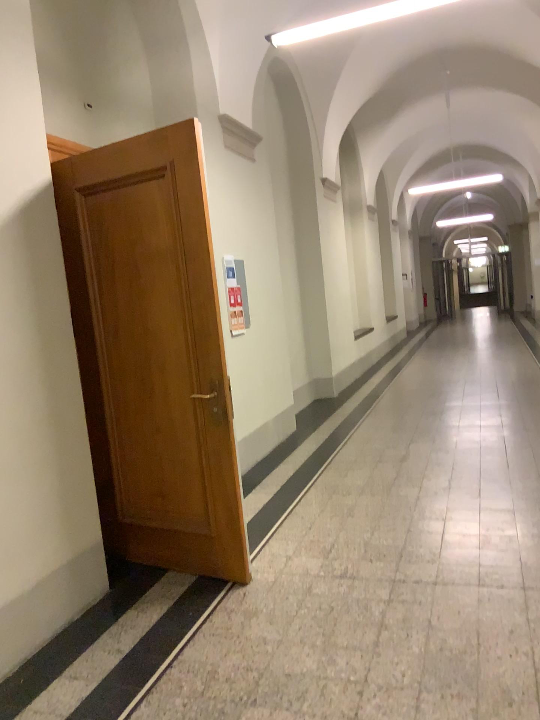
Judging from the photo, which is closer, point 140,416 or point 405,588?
point 405,588

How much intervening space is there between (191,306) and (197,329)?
12 cm

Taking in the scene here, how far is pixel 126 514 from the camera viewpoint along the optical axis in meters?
3.56

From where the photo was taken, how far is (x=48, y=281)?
9.59 feet

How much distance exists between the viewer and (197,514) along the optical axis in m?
3.26

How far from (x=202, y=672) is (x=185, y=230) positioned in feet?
6.52

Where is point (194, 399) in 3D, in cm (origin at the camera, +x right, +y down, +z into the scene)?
(-39, 25, 313)

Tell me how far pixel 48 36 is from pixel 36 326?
76.7 inches

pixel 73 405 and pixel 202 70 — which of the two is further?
pixel 202 70

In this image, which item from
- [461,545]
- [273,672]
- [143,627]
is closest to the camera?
[273,672]

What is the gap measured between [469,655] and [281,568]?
45.0 inches

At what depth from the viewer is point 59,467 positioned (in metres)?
2.89

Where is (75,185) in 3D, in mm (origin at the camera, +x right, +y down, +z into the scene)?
(-1093, -943, 3383)

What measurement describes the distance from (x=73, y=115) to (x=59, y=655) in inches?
121

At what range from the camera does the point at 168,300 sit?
314cm

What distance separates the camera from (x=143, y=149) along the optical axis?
3.08 meters

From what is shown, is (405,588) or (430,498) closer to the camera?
(405,588)

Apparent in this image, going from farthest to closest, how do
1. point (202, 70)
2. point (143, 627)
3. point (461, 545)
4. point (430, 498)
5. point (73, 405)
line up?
point (202, 70), point (430, 498), point (461, 545), point (73, 405), point (143, 627)

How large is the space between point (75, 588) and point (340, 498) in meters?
1.88

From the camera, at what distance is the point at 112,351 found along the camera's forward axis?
344 cm

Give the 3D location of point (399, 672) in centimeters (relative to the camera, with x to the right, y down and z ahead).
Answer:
(49, 121, 225)

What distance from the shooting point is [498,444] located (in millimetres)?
4957

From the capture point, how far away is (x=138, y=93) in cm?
456
